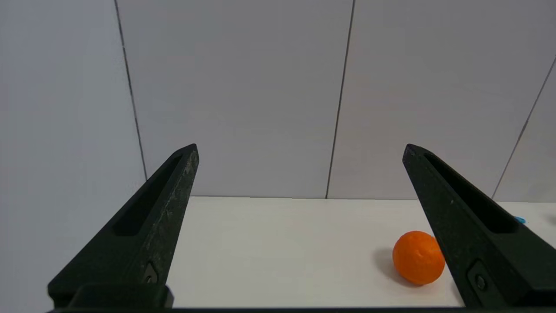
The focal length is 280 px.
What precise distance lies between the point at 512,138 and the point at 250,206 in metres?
0.579

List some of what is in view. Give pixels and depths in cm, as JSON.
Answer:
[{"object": "orange", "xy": [417, 258], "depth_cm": 41.2}]

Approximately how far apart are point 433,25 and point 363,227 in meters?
0.394

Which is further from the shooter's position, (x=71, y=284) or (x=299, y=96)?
(x=299, y=96)

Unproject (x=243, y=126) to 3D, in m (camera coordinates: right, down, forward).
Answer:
(-0.070, -0.065, 0.572)

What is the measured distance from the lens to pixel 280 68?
52.4 cm

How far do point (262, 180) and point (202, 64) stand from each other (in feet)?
0.892

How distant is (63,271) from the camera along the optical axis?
0.209 ft

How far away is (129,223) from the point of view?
0.264 ft

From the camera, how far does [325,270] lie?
456 mm

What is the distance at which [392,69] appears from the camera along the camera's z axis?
0.527m

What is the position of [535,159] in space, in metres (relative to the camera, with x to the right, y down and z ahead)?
(0.565, 0.002, 0.606)

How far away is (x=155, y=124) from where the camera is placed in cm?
56.7

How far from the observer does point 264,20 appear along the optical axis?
487 millimetres

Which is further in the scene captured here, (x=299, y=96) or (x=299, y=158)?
(x=299, y=158)

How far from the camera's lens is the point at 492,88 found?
1.783 feet

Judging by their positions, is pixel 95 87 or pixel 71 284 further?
pixel 95 87

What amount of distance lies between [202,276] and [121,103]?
1.119ft
